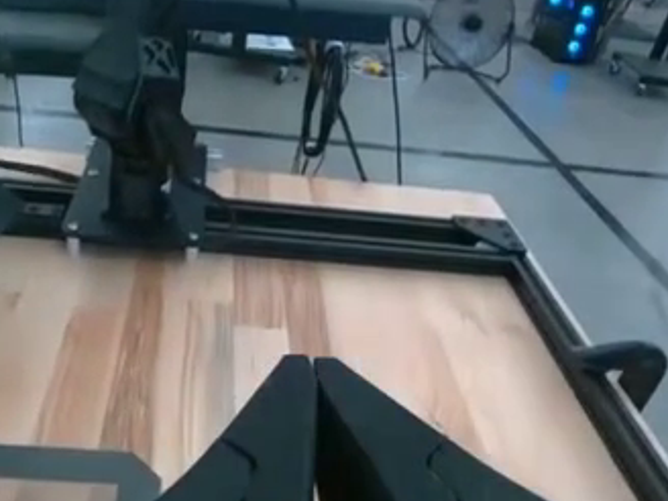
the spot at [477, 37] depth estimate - 481.8 cm.
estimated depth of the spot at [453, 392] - 52.2 cm.
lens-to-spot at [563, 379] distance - 55.9 cm.
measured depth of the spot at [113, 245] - 60.0 cm.
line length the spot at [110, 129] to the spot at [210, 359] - 21.1 cm.
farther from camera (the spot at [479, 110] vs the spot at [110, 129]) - The spot at [479, 110].
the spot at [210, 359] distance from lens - 49.9 cm.
